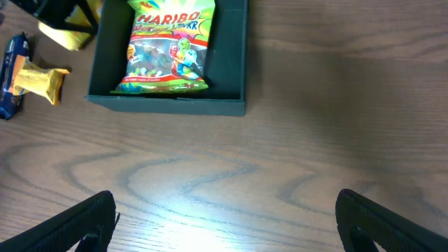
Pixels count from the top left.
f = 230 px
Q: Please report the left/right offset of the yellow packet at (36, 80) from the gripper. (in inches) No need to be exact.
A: left: 11 inches
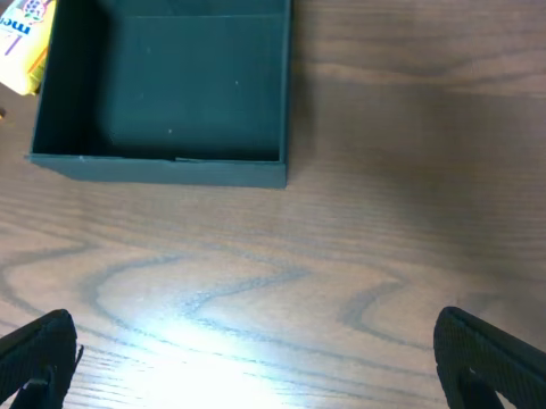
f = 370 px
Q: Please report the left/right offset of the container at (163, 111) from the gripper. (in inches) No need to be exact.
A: left: 3 inches
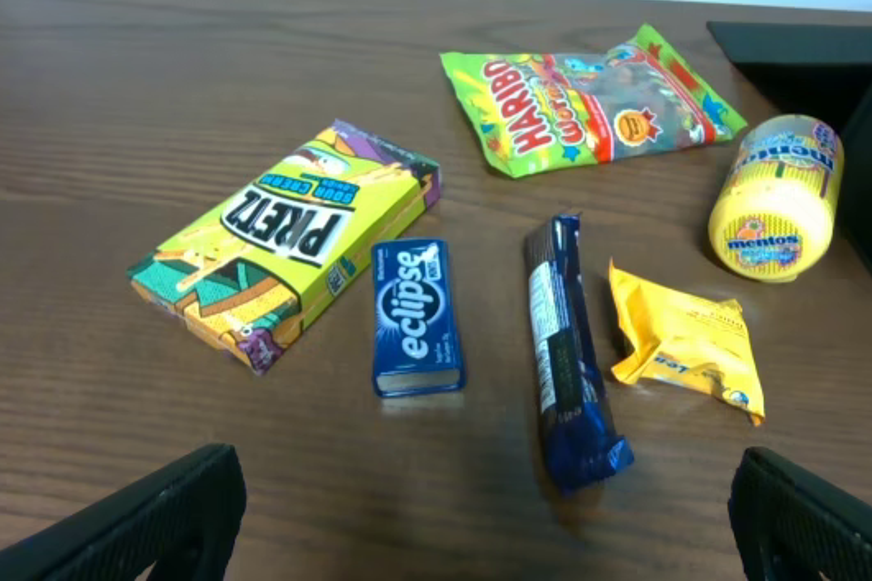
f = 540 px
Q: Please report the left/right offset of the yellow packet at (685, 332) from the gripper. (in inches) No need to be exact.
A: right: 3 inches
